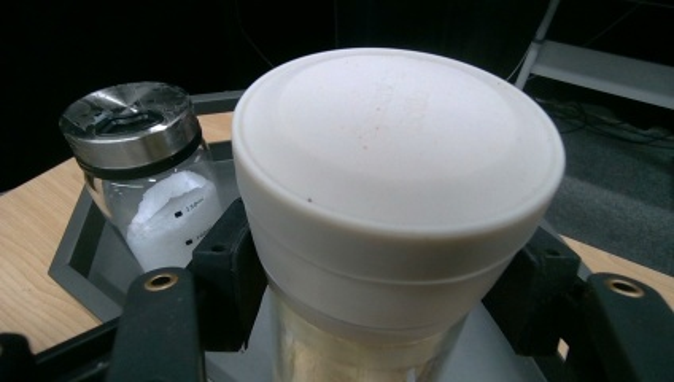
Say whether the spot at (221,344) sits closer to the lens than the spot at (126,233) does. Yes or no? Answer: Yes
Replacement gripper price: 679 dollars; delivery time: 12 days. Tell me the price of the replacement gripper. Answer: 679 dollars
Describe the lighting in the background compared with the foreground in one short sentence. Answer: The background is mostly dark, while the foreground is more brightly lit.
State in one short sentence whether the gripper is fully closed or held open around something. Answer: The gripper is held open around a container, with a jaw on each side.
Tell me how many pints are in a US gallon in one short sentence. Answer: There are 8 pints in a US gallon.
What's the range from the camera to the white-capped jar near (398,182) (meters)? Answer: 0.054
please estimate depth for the spot at (553,330)
Report lengths in meters. Answer: 0.073
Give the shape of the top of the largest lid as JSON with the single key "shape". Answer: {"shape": "round"}
